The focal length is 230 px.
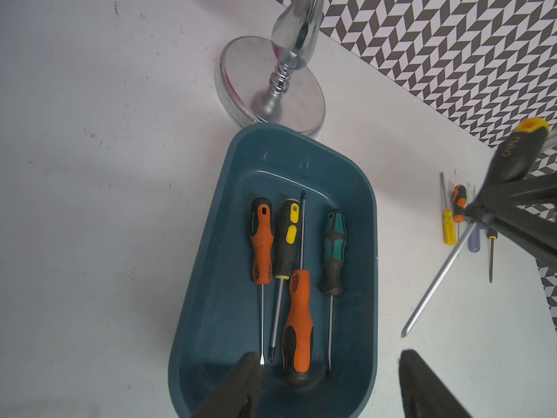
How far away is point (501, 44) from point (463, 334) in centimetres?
54.8

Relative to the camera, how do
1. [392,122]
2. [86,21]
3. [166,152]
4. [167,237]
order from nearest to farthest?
1. [167,237]
2. [166,152]
3. [86,21]
4. [392,122]

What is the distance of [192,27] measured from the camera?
35.0 centimetres

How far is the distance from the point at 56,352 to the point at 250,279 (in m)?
0.143

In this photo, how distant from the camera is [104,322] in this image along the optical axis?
0.205 m

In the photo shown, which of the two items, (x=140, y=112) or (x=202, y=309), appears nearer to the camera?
(x=202, y=309)

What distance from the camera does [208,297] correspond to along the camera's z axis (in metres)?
0.228

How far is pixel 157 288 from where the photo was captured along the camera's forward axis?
223mm

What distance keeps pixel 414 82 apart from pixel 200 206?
1.793 feet

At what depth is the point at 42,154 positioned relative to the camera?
238 millimetres

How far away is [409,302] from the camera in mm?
315

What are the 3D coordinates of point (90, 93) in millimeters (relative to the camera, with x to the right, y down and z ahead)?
(-177, -102, 270)

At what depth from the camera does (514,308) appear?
40.5 cm

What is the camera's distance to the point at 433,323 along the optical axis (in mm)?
317

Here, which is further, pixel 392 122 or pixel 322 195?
pixel 392 122

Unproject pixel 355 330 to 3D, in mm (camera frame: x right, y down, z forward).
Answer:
(79, 117, 224)

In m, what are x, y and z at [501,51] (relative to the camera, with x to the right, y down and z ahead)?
(0.470, -0.316, 0.440)

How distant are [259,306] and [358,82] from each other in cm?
43.9

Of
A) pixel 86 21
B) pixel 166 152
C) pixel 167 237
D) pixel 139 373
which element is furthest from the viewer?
pixel 86 21

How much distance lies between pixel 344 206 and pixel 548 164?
78.4cm

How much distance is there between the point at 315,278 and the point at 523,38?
624 mm

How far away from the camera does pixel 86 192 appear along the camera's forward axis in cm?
23.6

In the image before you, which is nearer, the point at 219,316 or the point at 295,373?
the point at 295,373
